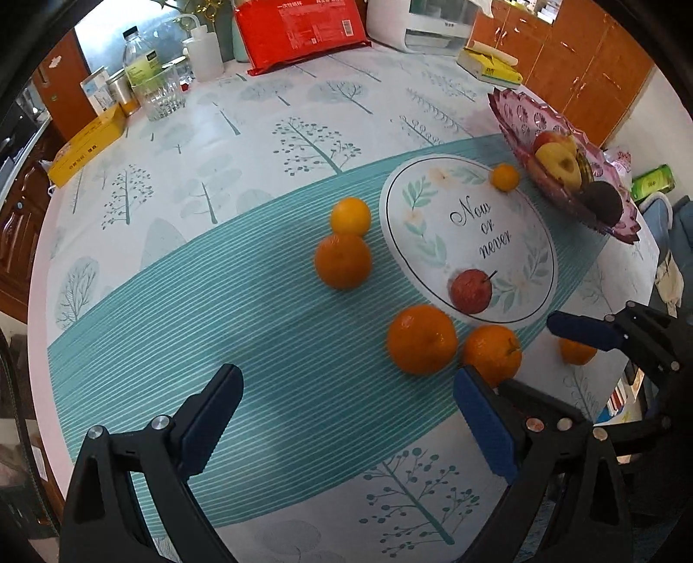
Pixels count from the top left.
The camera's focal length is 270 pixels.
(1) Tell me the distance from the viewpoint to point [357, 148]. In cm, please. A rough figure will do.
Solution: Approximately 26 centimeters.
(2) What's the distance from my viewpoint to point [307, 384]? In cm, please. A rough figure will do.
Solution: I'd estimate 17 centimeters.
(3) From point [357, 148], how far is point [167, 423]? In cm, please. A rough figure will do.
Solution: roughly 29 centimeters
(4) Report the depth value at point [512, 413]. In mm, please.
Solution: Point [512, 413] sits about 71 millimeters away.
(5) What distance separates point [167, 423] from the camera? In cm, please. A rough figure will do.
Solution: 6 centimeters from the camera.
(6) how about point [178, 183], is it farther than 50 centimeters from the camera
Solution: No
